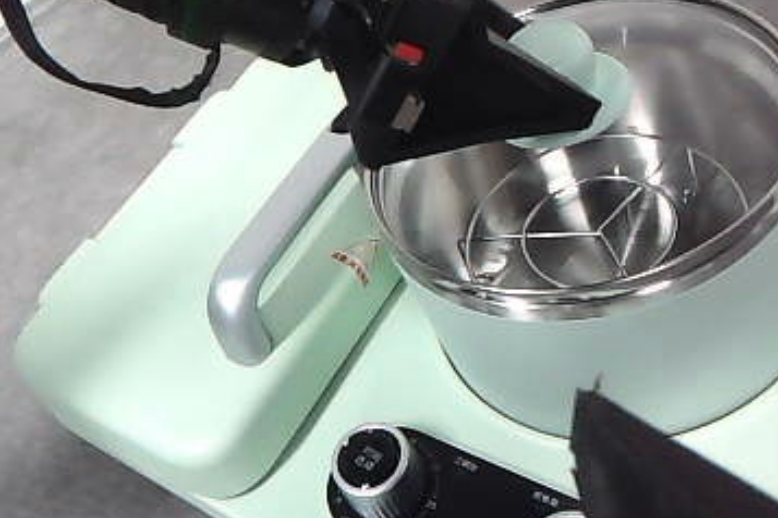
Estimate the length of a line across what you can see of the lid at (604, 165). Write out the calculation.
Actual span ≈ 15.0 cm
Endpoints: (470, 303), (750, 16)
Apparent span = √((750 − 470)² + (303 − 16)²) = 401 px
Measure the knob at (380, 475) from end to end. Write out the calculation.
Actual span ≈ 3.9 cm
Endpoints: (352, 430), (407, 517)
Apparent span = √((407 − 352)² + (517 − 430)²) = 103 px
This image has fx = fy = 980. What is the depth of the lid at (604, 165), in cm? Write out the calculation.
Depth = focal length × actual span ÷ apparent span = 980 × 15.0 ÷ 401 = 36.7 cm
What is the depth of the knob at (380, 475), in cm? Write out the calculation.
Depth = focal length × actual span ÷ apparent span = 980 × 3.9 ÷ 103 = 37.1 cm
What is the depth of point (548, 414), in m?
0.371
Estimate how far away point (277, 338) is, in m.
0.427
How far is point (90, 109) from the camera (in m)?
0.823
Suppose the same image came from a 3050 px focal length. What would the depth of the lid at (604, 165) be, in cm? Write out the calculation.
Depth = focal length × actual span ÷ apparent span = 3050 × 15.0 ÷ 401 = 114.1 cm
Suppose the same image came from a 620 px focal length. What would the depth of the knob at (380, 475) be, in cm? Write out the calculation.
Depth = focal length × actual span ÷ apparent span = 620 × 3.9 ÷ 103 = 23.5 cm
